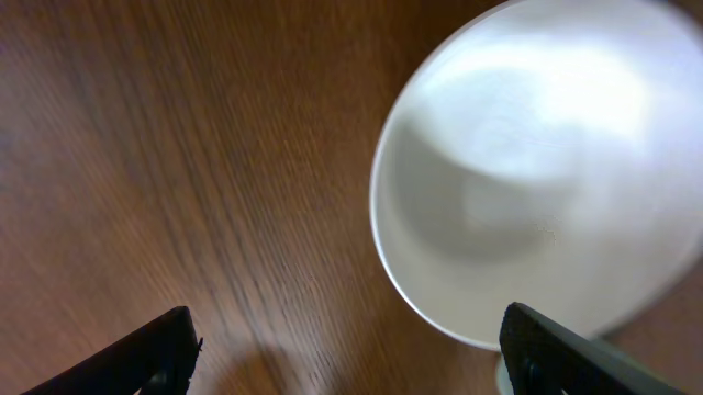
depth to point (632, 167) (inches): 6
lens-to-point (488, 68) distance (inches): 6
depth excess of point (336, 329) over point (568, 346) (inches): 4
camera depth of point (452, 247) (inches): 7
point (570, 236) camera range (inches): 6
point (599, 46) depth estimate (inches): 5
